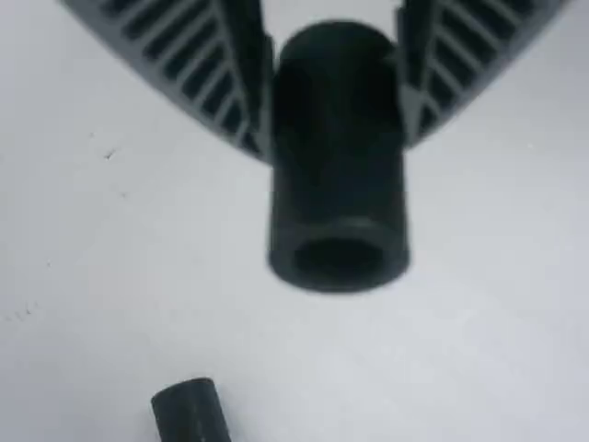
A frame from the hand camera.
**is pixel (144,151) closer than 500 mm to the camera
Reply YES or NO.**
YES

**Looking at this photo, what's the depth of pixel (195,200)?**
253 mm

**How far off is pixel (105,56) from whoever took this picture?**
232 mm

